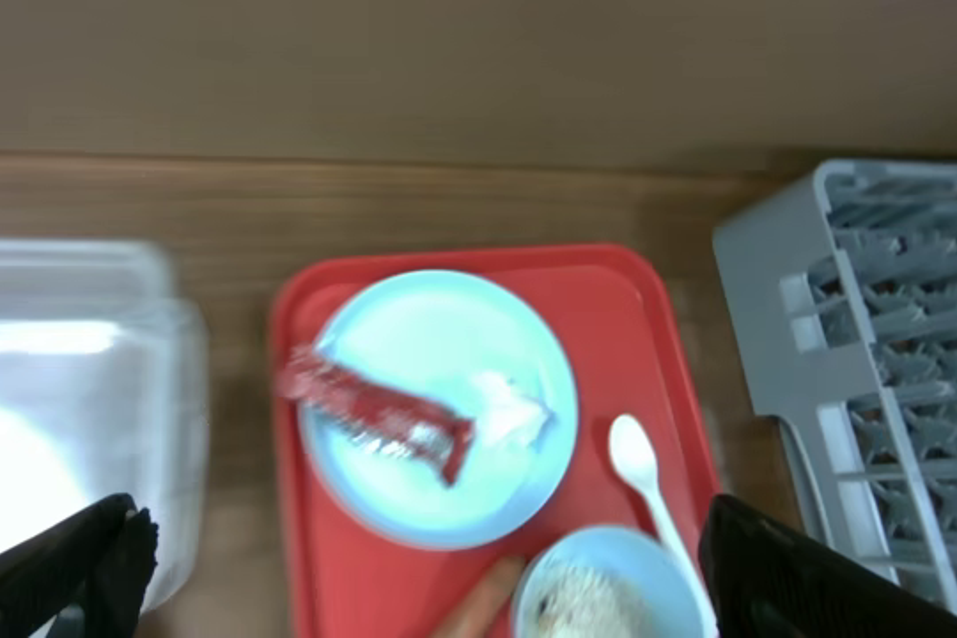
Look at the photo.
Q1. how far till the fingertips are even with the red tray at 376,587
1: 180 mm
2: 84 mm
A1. 1

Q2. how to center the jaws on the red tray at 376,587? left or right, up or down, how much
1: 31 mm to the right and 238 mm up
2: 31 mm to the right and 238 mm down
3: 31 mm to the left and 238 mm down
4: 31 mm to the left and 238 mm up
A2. 3

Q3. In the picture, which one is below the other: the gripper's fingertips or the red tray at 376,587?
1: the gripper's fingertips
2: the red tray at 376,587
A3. 2

